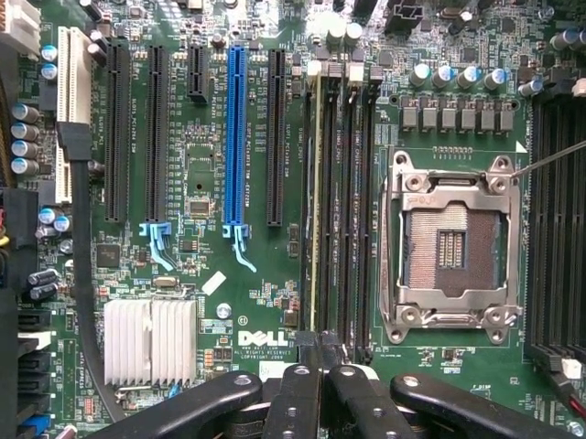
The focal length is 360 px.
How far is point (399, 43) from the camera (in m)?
0.193
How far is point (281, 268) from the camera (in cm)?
19.2
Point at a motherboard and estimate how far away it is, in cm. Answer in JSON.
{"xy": [304, 166], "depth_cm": 18.9}
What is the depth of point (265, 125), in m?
0.191
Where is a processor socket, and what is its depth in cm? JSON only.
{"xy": [449, 258], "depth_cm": 19.3}
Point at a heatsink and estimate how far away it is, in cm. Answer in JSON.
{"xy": [149, 336], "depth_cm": 18.3}
